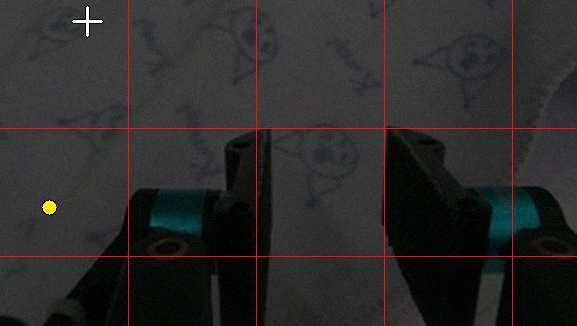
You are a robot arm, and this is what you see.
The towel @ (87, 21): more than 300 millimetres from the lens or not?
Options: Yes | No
No

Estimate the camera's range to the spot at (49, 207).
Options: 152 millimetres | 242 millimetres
152 millimetres

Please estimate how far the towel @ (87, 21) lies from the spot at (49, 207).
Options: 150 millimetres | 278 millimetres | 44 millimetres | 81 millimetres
81 millimetres

